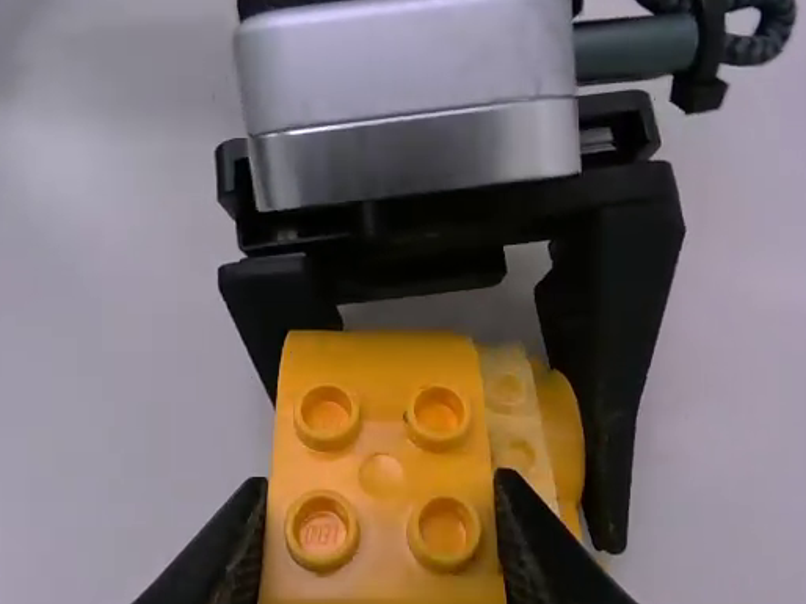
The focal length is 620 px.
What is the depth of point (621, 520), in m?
0.143
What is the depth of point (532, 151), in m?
0.080
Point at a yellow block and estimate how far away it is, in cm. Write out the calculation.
Location: (380, 559)
Edges: (268, 492), (491, 492)
Size in pixels = 491 - 268 = 223 px
Physical size ≈ 3.1 cm
Depth = focal length × physical size / size in pixels = 620 × 3.1 / 223 = 8.6 cm
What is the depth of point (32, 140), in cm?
28.7
